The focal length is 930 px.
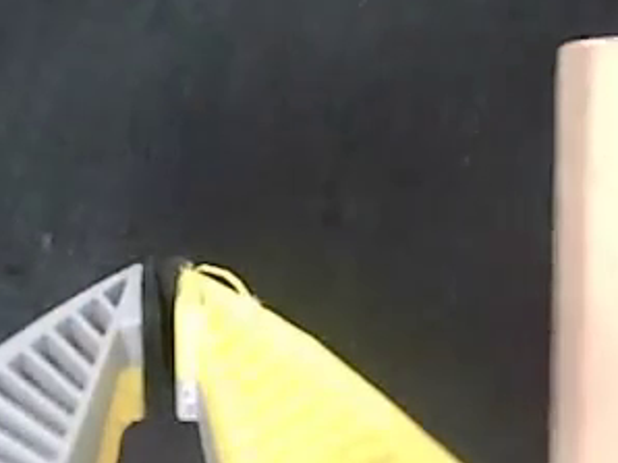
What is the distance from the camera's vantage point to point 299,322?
14.3cm

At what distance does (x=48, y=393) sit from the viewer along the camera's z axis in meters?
0.101

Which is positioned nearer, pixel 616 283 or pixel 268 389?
pixel 268 389

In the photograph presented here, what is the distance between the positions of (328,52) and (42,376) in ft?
0.200

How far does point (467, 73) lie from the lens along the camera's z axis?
0.137m

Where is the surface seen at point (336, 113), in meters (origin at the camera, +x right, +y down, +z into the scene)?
(0.004, -0.017, 0.136)

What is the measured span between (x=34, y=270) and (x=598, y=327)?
0.083 metres

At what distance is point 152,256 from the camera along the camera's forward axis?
13.7 centimetres

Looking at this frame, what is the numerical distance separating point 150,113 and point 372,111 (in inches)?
1.27

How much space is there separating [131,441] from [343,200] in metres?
0.049

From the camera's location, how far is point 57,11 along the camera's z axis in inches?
4.98

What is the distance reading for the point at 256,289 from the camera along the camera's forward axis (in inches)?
5.53

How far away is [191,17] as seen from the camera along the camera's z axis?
0.424 ft

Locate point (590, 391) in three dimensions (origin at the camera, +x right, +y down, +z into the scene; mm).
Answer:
(41, 23, 145)

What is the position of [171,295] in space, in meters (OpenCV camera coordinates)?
(-0.020, 0.010, 0.138)

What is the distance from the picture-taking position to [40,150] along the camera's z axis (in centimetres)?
13.1

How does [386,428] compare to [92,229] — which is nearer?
[386,428]

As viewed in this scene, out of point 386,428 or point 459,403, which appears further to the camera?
point 459,403

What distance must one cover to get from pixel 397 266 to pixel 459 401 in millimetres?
24

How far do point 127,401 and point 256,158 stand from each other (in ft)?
0.132

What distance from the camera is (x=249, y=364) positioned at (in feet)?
0.374
